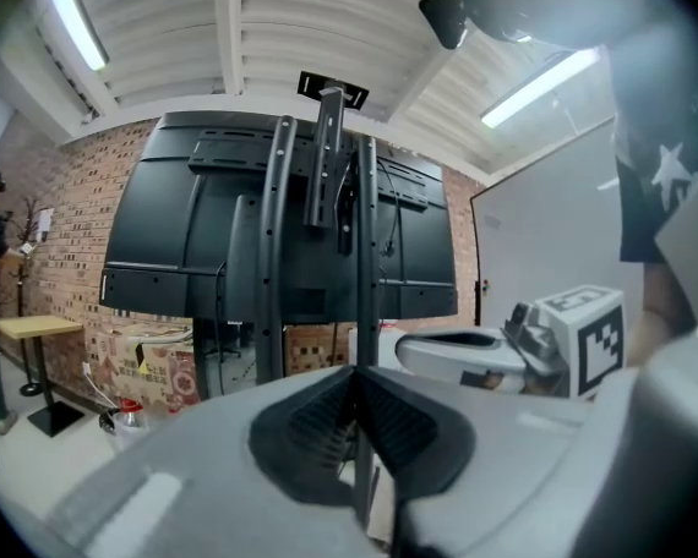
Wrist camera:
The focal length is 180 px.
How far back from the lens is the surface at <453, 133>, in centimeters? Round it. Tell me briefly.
It's 166 cm away.
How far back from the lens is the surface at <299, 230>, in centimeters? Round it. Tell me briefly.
It's 43 cm away.
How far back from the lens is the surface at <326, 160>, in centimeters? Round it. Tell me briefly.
It's 41 cm away.
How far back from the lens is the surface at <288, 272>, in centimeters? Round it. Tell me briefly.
It's 41 cm away.
